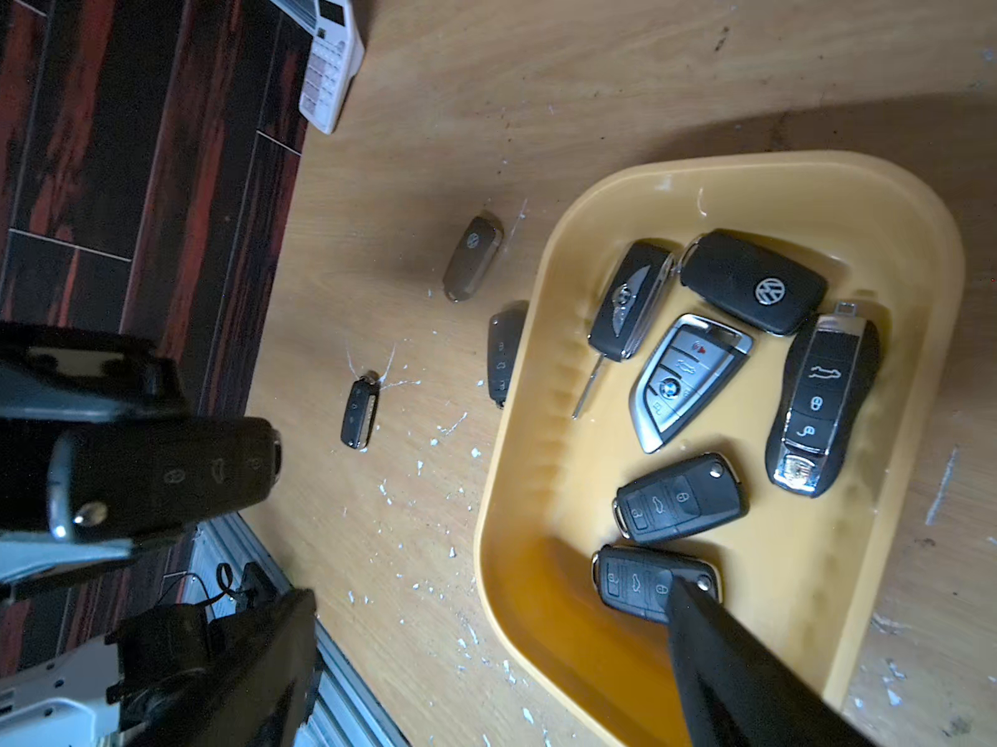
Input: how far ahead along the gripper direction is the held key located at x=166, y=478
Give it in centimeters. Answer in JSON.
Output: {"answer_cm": 3.6}
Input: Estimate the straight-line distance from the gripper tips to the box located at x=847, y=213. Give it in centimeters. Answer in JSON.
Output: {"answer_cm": 20.6}
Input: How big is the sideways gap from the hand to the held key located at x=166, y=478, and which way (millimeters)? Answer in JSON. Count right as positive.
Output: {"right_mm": -97}
